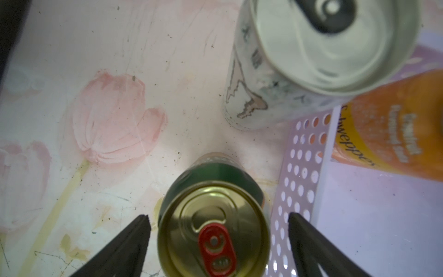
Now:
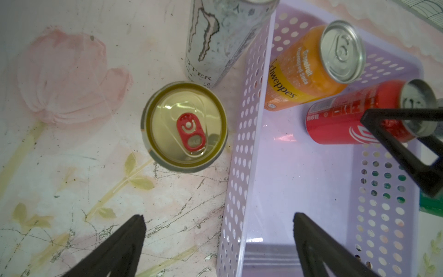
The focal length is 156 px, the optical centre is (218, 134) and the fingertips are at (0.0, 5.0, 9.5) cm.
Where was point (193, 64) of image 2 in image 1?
[230, 114]
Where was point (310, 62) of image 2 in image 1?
[419, 135]
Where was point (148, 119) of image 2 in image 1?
[165, 222]
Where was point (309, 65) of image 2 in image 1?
[415, 139]
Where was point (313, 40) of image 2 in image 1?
[430, 100]
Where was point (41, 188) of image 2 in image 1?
[82, 223]
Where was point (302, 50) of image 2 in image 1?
[402, 112]
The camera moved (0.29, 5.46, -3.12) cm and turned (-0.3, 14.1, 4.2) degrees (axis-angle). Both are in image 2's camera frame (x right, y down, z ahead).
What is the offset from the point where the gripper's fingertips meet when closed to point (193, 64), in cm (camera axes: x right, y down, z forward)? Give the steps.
Match in image 1: (230, 114)
Lens distortion: small, but non-square pixels can throw off triangulation
Depth by eye ~ 16.9 cm
Right of the camera ~ -2.8 cm
Down from the camera ~ -7.1 cm
From the fingertips = (right, down, depth) - fingertips = (-2.8, -7.1, 16.9) - (0.0, 5.0, 9.5) = (-2.8, -12.1, 7.4) cm
Would the fingertips close on that exact spot? no
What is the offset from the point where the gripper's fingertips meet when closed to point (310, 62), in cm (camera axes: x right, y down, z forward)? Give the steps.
Match in image 1: (419, 135)
Lens distortion: small
Corrected for the turn = (419, 135) rotated by (0.3, -14.1, -4.2) degrees = (340, 124)
Parallax in y = 124 - 62 = 62 px
Pixels from centre = 124 - 134 = -10 px
Depth = (focal length * move down - pixels from centre * move ahead) / parallax = (156 * 5.46 - (-10) * (-3.12)) / 62 = (851.76 - 31.2) / 62 = 820.56 / 62 = 13.2 cm
Right of the camera ~ 7.8 cm
Down from the camera ~ -5.8 cm
From the fingertips = (right, down, depth) - fingertips = (7.8, -5.8, 13.2) - (0.0, 5.0, 9.5) = (7.8, -10.8, 3.7) cm
Would the fingertips close on that exact spot? no
